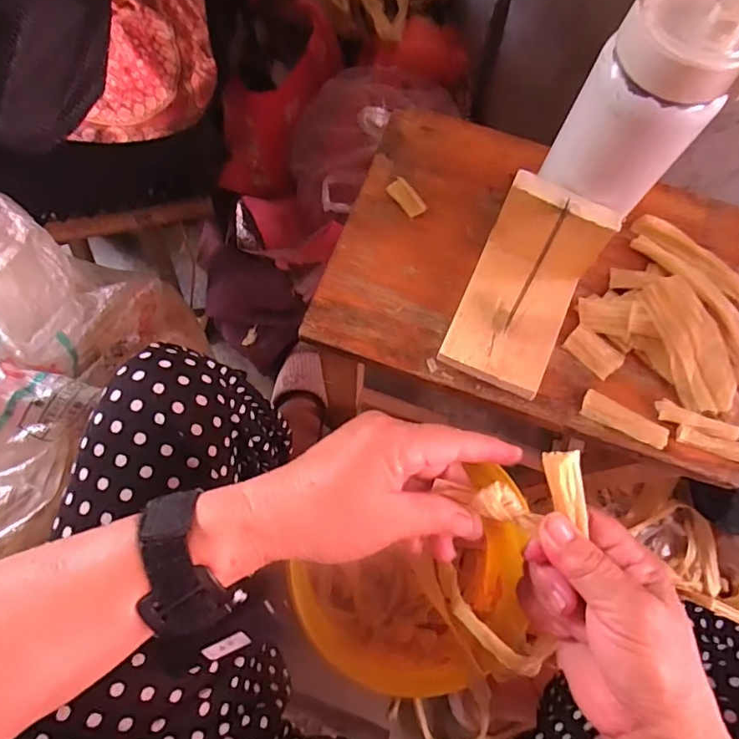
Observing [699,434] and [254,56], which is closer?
[699,434]

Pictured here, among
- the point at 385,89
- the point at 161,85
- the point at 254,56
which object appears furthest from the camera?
the point at 254,56

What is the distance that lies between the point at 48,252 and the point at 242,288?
274 millimetres

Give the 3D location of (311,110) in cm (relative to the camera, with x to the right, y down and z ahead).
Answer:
(-7.1, -31.9, 65.4)

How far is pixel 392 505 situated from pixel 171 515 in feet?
0.347

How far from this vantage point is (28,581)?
9.72 inches

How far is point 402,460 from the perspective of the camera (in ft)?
0.874

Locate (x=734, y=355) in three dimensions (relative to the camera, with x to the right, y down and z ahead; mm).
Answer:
(275, -10, 400)

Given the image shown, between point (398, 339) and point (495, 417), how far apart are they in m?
0.446

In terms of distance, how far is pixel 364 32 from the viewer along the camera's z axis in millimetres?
757

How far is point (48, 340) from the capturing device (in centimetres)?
52.3

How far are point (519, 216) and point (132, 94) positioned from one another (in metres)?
0.384

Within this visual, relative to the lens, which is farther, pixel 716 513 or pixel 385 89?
pixel 716 513

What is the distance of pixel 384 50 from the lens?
72.0 centimetres

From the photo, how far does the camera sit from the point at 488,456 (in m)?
0.288

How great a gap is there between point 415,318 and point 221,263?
1.503 feet

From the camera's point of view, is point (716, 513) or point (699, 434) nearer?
point (699, 434)

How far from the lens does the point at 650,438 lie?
383 mm

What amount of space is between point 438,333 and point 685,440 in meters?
0.195

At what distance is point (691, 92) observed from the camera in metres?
0.273

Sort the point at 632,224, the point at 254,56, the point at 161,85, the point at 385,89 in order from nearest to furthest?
the point at 632,224 → the point at 161,85 → the point at 385,89 → the point at 254,56

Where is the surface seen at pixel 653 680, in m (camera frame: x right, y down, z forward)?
(0.127, 0.140, 0.238)

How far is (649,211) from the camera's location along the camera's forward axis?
0.449 meters
